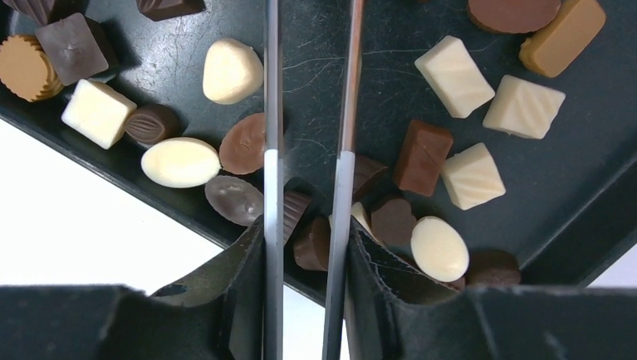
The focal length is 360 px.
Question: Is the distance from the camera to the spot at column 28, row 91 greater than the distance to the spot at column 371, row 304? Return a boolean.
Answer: true

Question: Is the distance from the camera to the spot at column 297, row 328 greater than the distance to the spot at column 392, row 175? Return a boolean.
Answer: true

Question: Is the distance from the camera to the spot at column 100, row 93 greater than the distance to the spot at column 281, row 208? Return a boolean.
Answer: true

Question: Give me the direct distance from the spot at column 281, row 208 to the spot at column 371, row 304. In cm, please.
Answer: 5.1 cm

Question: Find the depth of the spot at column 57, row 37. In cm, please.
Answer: 16.6 cm

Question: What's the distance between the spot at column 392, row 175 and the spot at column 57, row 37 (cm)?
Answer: 17.9 cm

